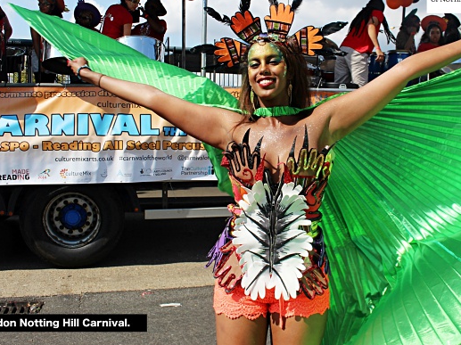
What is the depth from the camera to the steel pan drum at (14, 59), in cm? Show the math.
Edges: (15, 47), (15, 72)
Physical span across the line of sight ≈ 27.0 cm
Span in the image = 72 - 47 = 25 px
Focal length ≈ 570 px
Distance = focal length * physical span / span in the image = 570 * 27.0 / 25 = 615.6 cm
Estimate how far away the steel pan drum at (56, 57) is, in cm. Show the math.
Edges: (41, 47), (72, 73)
Physical span across the line of sight ≈ 38.0 cm
Span in the image = sqrt((72 - 41)^2 + (73 - 47)^2) = 40 px
Distance = focal length * physical span / span in the image = 570 * 38.0 / 40 = 541.5 cm
